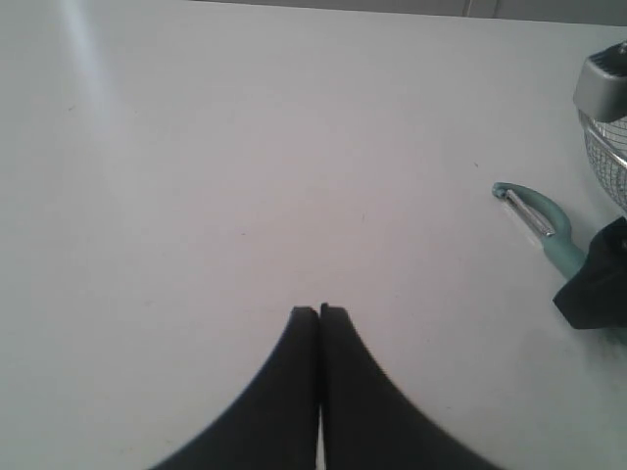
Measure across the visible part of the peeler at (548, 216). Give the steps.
Real size ≈ 2.5 cm
Edge pixels: (533, 230), (560, 207)
Apparent size = √((560 − 533)² + (230 − 207)²) = 35 px
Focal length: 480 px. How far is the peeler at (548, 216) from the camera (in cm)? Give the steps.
Distance = focal length × real size / apparent size = 480 × 2.5 / 35 = 34.3 cm
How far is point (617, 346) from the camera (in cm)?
27.7
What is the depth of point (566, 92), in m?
0.52
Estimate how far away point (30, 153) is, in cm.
38.7
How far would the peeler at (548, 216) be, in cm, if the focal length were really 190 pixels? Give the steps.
Distance = focal length × real size / apparent size = 190 × 2.5 / 35 = 13.6 cm
